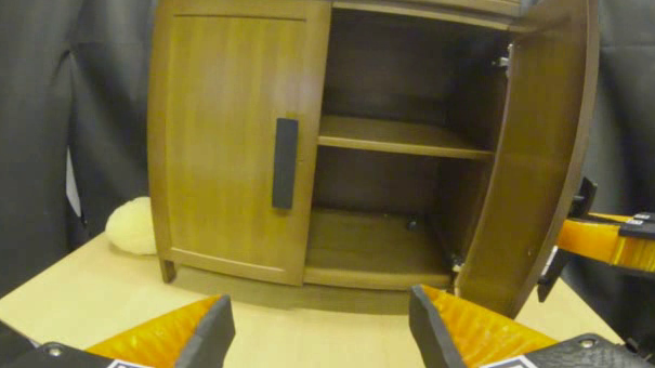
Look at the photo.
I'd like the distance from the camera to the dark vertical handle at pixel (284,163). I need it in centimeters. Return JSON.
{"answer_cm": 41.1}
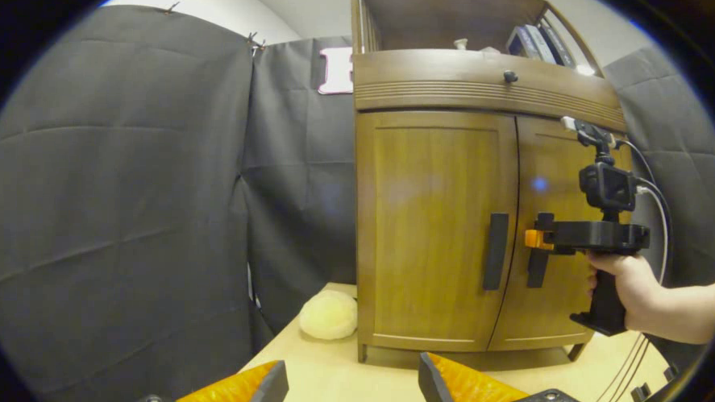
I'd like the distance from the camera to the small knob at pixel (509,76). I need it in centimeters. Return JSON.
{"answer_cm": 31.0}
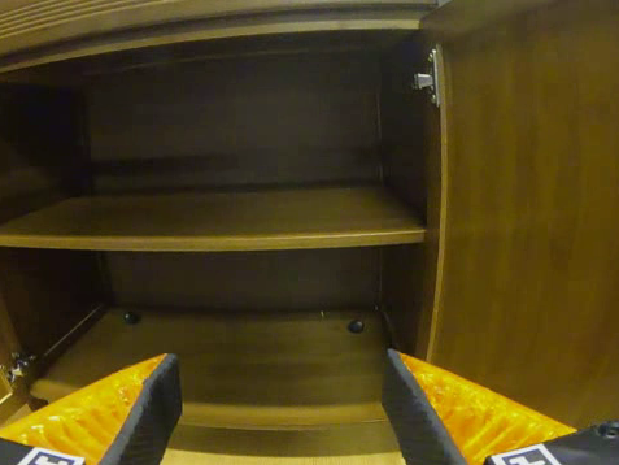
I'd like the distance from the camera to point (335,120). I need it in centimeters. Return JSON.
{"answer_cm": 29.6}
